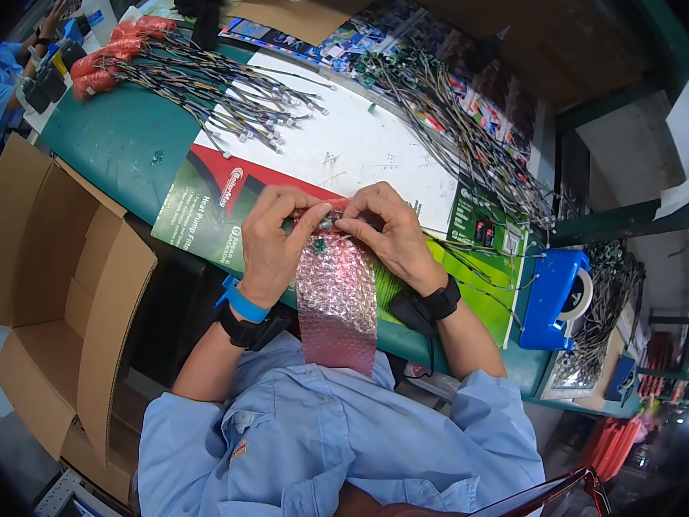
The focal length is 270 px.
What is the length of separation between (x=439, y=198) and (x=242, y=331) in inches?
13.04

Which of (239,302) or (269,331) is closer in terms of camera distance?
(239,302)

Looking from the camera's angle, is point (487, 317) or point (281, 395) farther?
point (487, 317)

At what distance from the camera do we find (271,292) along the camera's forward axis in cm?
26.5

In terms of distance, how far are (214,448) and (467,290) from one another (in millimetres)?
402

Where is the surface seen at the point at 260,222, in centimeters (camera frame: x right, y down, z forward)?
(-8.0, -3.4, 24.1)

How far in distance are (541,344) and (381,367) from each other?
0.32 meters

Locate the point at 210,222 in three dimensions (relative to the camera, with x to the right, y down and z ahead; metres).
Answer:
(-0.167, -0.044, 0.296)

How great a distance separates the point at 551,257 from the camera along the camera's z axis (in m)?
0.40

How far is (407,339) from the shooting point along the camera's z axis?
0.36 m

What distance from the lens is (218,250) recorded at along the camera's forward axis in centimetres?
29.7

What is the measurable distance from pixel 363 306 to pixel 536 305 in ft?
1.17

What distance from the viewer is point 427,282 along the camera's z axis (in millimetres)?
284

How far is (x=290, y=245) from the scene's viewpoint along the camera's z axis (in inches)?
10.54

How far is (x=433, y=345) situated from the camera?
0.35m

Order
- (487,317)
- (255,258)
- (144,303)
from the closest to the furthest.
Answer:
(255,258)
(487,317)
(144,303)

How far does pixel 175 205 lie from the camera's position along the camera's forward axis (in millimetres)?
281

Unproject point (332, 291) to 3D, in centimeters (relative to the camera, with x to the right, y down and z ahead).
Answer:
(-1.5, 4.0, 32.5)

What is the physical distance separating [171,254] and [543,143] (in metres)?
0.89

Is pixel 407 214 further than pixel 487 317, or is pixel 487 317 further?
pixel 487 317

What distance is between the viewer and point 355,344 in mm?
346

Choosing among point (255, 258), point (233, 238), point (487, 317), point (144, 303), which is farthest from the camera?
point (144, 303)

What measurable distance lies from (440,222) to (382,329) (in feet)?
0.59
